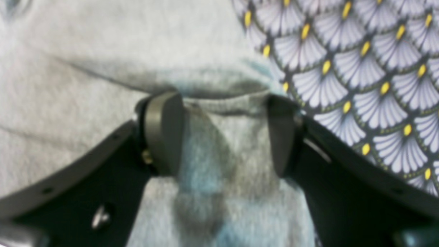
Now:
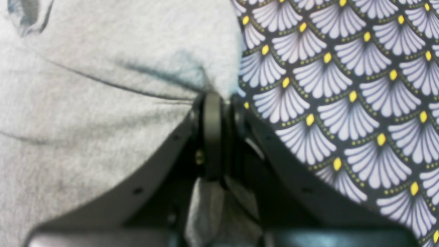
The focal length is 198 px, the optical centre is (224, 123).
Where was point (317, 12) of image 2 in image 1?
[320, 17]
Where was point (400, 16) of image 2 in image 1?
[401, 26]
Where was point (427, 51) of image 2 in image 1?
[422, 65]
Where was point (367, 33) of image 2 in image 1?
[366, 42]
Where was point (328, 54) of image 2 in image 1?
[327, 62]
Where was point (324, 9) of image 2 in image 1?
[327, 14]
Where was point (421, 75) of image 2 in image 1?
[412, 88]
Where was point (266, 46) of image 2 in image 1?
[267, 50]
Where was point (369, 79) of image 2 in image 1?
[363, 90]
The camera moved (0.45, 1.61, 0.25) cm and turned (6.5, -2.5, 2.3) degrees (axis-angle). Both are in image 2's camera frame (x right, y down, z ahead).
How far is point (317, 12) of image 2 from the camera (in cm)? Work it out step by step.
Match in image 1: (320, 17)
Lens distortion: small
Corrected for the turn = (320, 17) rotated by (-6.5, 2.5, -2.3) degrees = (322, 39)
Shift in y = 39 − 12 = 27 px
Pixels from centre = 39 − 123 = -84 px
Depth = (focal length × move down − pixels from centre × move ahead) ÷ shift = (198 × 1.61 − (-84) × 0.25) ÷ 27 = (318.78 − (-21)) ÷ 27 = 339.78 ÷ 27 = 12.6 cm
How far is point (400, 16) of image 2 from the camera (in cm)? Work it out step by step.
Match in image 1: (401, 26)
Lens distortion: small
Corrected for the turn = (401, 26) rotated by (-6.5, 2.5, -2.3) degrees = (404, 42)
Shift in y = 42 − 16 = 26 px
Pixels from centre = 42 − 123 = -81 px
Depth = (focal length × move down − pixels from centre × move ahead) ÷ shift = (198 × 1.61 − (-81) × 0.25) ÷ 26 = (318.78 − (-20.25)) ÷ 26 = 339.03 ÷ 26 = 13.0 cm
